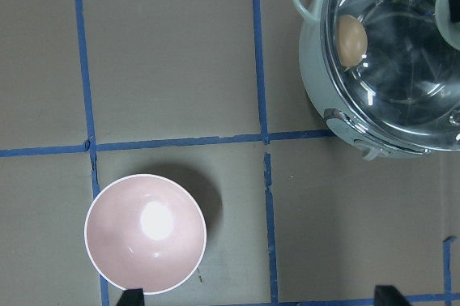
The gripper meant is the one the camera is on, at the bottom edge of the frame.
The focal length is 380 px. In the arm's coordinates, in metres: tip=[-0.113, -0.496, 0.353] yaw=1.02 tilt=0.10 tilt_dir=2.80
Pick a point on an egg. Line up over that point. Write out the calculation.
Egg: pixel (351, 36)
Spot straight below the gripper: (244, 199)
Offset right in the picture ≈ 0.125 m
Offset up in the picture ≈ 0.194 m
Picture right, in the arm's axes = (cos(yaw), sin(yaw)) = (cos(1.02), sin(1.02)) = (0.523, 0.852)
Picture up, in the arm's axes = (-sin(yaw), cos(yaw)) = (-0.852, 0.523)
Move = offset right × picture right + offset up × picture up = 0.125 × (0.523, 0.852) + 0.194 × (-0.852, 0.523) = (-0.100, 0.208) m
New position = tip + move = (-0.113, -0.496) + (-0.100, 0.208) = (-0.213, -0.288) m
Distance to move = √((-0.100)² + 0.208²) = 0.231 m
Lined up already (within 0.02 m)? 0.231 ≥ 0.02, so no
